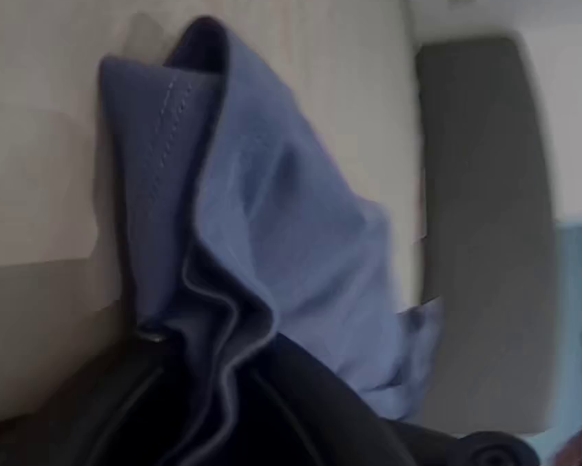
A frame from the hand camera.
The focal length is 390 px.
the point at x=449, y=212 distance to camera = 1.27m
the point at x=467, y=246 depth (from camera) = 1.22m
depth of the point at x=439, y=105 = 1.40m
